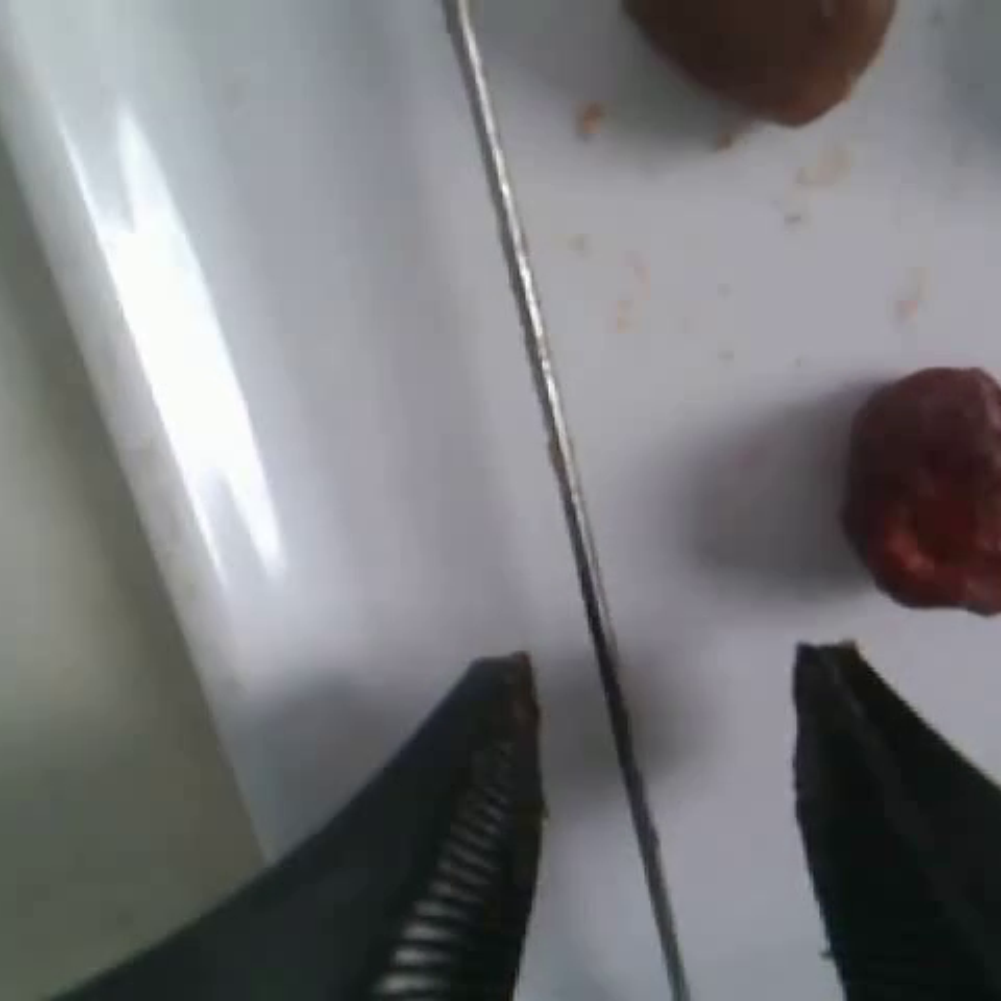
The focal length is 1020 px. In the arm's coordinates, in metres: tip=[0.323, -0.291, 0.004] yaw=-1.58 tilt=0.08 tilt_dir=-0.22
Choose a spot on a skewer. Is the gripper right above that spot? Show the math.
Skewer: at (555, 449)
Going straight down, the gripper lands at: (656, 660)
Gap right in the image ≈ -0.013 m
Gap up in the image ≈ 0.029 m
Image right, in the arm's axes = (cos(yaw), sin(yaw)) = (cos(-1.58), sin(-1.58)) = (-0.009, -1.000)
Image up, in the arm's axes = (-sin(yaw), cos(yaw)) = (1.000, -0.009)
Move = gap right * image right + gap up * image up = -0.013 * (-0.009, -1.000) + 0.029 * (1.000, -0.009) = (0.029, 0.013) m
New position = tip + move = (0.323, -0.291) + (0.029, 0.013) = (0.352, -0.278) m
Length of the move = sqrt(0.029^2 + 0.013^2) = 0.032 m
Lined up (within 0.02 m)? 0.032 >= 0.02, so no
